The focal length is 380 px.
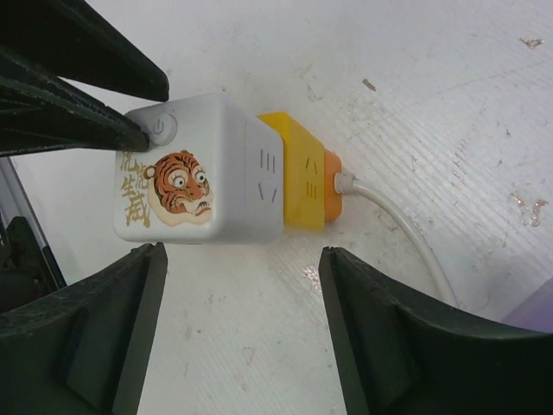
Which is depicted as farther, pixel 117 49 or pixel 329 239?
pixel 329 239

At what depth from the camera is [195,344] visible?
0.306 m

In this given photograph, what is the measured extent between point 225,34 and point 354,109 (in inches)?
5.65

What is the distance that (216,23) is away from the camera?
333 millimetres

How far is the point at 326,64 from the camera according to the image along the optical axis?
0.281 metres

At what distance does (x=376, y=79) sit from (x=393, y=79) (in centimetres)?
1.2

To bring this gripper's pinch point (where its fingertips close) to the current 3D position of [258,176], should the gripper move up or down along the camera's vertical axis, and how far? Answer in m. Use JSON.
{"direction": "up", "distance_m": 0.031}

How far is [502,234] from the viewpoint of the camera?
221 millimetres

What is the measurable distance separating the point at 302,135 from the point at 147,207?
9.7 centimetres

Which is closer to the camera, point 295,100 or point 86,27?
point 86,27

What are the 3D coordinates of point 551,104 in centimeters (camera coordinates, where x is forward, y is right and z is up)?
(21.8, 15.3, 5.8)

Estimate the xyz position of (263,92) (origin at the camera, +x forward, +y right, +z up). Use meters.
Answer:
(0.303, -0.011, 0.093)

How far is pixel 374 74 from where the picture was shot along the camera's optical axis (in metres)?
0.264

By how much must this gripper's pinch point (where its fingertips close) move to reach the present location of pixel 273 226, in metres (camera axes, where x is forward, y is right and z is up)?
(0.018, 0.012, 0.010)

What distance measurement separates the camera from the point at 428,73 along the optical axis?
249 mm

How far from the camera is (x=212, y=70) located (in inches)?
12.96

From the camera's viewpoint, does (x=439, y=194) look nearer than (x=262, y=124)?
No

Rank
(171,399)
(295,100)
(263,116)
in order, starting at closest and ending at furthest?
(263,116), (295,100), (171,399)

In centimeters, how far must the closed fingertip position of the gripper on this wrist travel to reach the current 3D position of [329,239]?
12.8

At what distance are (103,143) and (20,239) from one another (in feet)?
1.228

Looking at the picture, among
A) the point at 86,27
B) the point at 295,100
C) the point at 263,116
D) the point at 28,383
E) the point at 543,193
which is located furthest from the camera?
the point at 295,100

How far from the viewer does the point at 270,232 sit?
166 millimetres

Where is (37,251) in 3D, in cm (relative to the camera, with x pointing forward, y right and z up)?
(40.9, -27.4, -5.0)

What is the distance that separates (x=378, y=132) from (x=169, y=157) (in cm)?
16.4

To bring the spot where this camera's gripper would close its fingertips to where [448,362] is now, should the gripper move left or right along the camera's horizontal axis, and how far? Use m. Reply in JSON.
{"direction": "right", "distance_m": 0.039}

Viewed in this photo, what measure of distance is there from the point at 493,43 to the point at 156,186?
21.9 cm

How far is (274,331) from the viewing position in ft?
0.907
